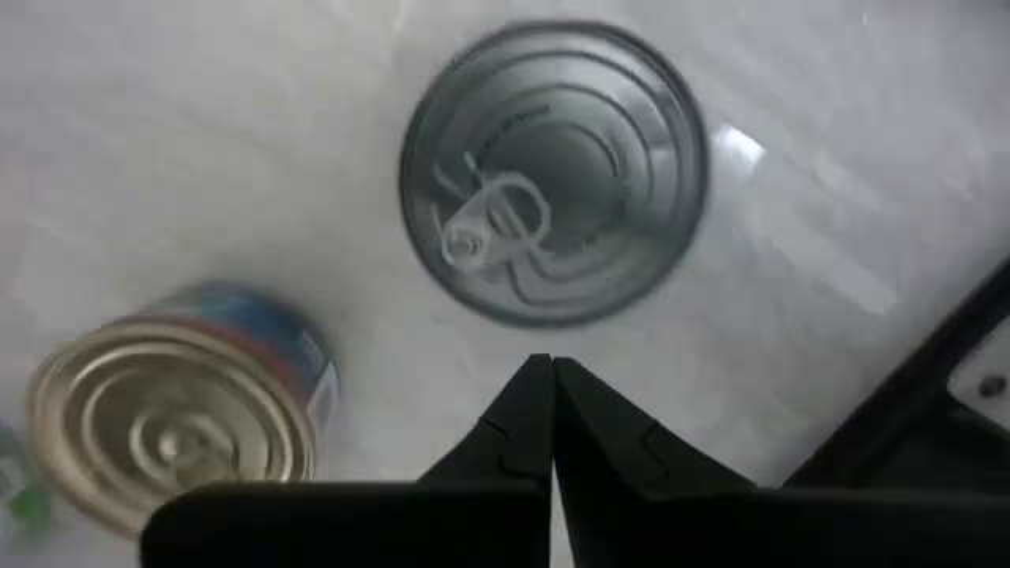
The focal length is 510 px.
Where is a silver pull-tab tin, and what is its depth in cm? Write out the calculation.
Pixel: (553, 171)
Edges: (400, 174), (707, 174)
Size in pixels = 707 − 400 = 307 px
True size ≈ 10.2 cm
Depth = focal length × true size ÷ size in pixels = 510 × 10.2 ÷ 307 = 16.9 cm
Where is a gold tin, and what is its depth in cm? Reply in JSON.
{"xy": [175, 425], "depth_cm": 15.6}
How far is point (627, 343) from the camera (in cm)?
19.4
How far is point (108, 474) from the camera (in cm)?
16.1
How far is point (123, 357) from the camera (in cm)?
14.7
